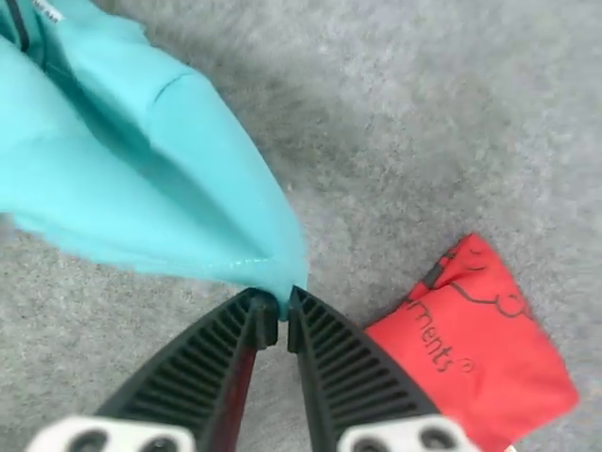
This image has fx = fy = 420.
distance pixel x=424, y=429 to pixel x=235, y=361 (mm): 45
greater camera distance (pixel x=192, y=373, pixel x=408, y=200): pixel x=408, y=200
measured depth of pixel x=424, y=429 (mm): 75
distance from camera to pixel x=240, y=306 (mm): 121
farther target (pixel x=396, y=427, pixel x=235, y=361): pixel x=235, y=361
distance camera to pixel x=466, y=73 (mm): 309
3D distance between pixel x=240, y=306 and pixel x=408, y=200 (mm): 214
